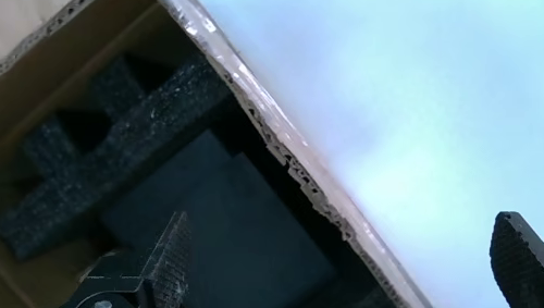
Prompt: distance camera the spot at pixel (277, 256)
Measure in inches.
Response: ~20.4 in

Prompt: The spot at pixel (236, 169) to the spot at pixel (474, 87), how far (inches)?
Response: ~9.9 in

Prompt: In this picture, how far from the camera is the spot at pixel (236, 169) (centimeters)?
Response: ~51.2 cm

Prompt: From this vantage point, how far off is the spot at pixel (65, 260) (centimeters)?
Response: ~51.6 cm

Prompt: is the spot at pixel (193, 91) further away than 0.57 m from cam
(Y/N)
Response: N

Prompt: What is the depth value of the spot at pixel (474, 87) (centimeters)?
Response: ~42.7 cm

